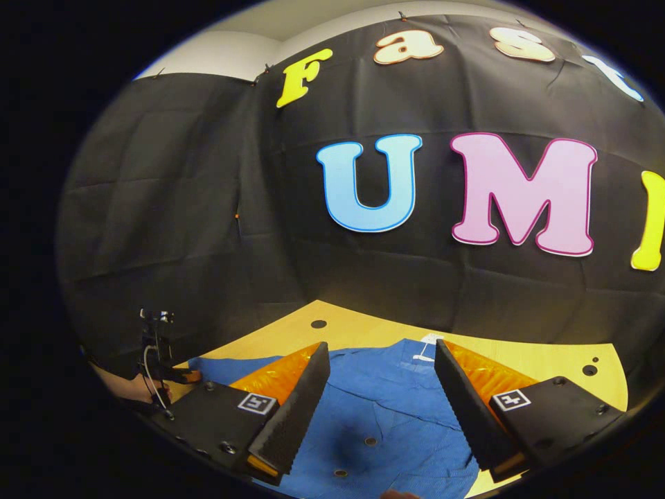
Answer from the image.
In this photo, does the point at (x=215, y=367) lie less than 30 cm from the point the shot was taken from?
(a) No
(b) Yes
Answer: a
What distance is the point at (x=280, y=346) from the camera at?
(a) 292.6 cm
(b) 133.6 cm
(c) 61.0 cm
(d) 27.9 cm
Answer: c
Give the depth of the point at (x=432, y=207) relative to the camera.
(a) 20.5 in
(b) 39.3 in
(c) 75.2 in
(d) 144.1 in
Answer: a
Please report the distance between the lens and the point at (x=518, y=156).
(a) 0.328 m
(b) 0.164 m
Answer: a
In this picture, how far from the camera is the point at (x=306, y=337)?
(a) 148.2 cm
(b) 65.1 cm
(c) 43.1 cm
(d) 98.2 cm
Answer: b
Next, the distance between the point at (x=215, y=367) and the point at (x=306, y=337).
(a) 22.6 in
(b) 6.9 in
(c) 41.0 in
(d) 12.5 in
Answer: d
